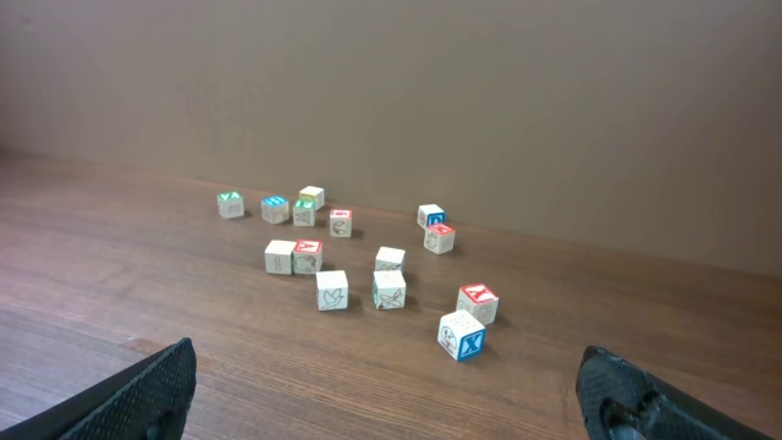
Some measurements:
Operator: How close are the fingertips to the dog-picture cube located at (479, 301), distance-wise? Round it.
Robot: 32 centimetres.
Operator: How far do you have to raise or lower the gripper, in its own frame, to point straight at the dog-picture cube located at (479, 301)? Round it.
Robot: 17 centimetres down.
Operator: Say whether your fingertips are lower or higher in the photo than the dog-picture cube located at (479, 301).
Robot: Lower.
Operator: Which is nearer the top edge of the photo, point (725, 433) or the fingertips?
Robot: The fingertips.
